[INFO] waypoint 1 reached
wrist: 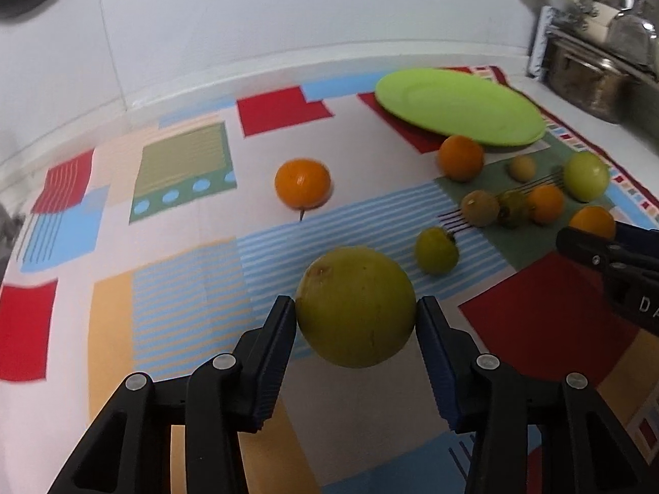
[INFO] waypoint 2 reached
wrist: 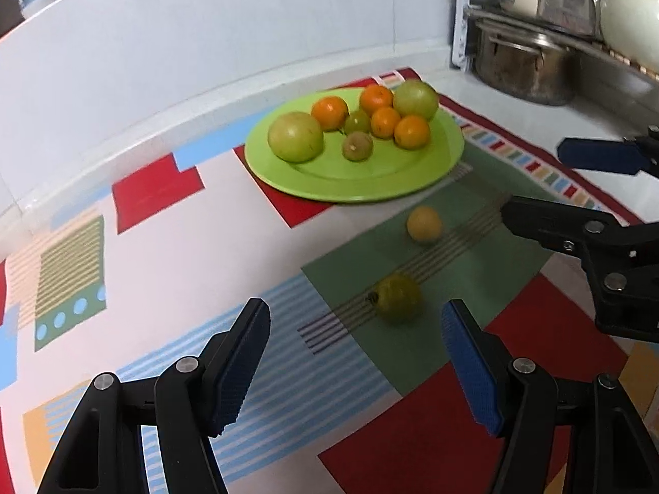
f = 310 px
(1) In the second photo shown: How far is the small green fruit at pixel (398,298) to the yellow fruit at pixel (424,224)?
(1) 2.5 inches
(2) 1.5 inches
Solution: 1
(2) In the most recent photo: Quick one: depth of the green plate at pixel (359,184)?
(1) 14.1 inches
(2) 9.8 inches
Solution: 2
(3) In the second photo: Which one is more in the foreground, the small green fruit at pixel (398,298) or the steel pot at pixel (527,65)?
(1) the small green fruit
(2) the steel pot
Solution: 1
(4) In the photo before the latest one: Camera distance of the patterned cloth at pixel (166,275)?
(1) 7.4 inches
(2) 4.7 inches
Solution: 1
